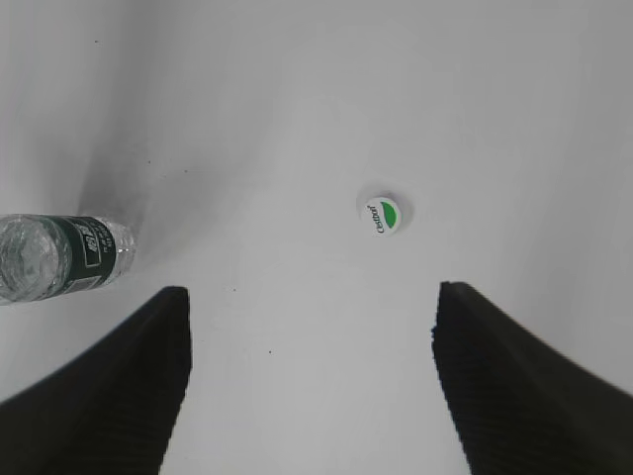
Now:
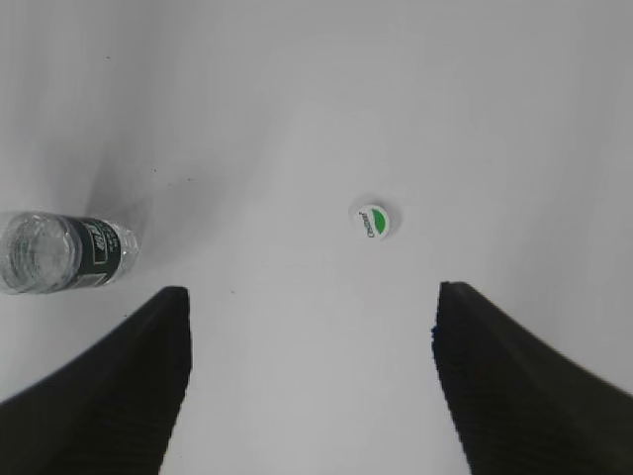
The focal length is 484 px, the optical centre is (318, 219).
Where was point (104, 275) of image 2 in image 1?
[99, 277]
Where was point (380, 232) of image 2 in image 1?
[390, 226]
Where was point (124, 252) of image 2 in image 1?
[120, 251]
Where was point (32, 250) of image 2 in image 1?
[20, 257]
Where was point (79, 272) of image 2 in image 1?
[70, 277]
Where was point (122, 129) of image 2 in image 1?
[113, 119]
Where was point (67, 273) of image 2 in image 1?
[58, 279]
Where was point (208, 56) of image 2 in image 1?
[202, 39]
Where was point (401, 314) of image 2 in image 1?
[412, 312]
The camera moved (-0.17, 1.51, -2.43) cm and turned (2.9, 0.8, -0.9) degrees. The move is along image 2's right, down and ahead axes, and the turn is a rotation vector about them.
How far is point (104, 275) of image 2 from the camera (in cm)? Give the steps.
Same point in image 1: (99, 277)
Lens distortion: small
With the camera's turn undone = (99, 277) rotated by (-2.9, -0.8, 0.9) degrees = (88, 299)
Disparity in y = 299 - 275 = 24 px
Pixels from centre = 299 - 219 = 80 px
Depth = (focal length · move down - pixels from centre · move ahead) / disparity = (484 · 1.51 - 80 · (-2.43)) / 24 = (730.84 - (-194.4)) / 24 = 925.24 / 24 = 38.6 cm
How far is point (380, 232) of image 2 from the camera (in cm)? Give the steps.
Same point in image 1: (390, 226)
Lens distortion: small
With the camera's turn undone = (390, 226) rotated by (-2.9, -0.8, 0.9) degrees = (383, 252)
Disparity in y = 252 - 232 = 20 px
Pixels from centre = 252 - 219 = 33 px
Depth = (focal length · move down - pixels from centre · move ahead) / disparity = (484 · 1.51 - 33 · (-2.43)) / 20 = (730.84 - (-80.19)) / 20 = 811.03 / 20 = 40.6 cm
